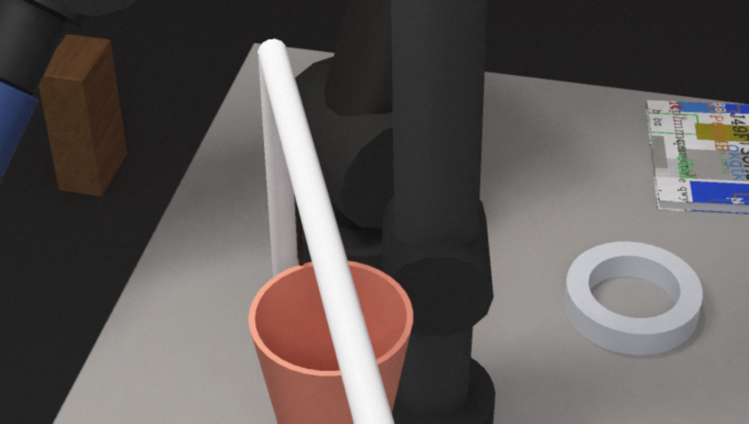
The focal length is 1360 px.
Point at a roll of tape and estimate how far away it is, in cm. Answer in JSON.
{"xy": [626, 328], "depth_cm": 109.5}
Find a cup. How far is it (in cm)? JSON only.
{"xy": [309, 343], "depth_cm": 70.5}
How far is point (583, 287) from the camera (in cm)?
113.1
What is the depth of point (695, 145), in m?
1.301
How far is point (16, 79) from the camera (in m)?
0.955
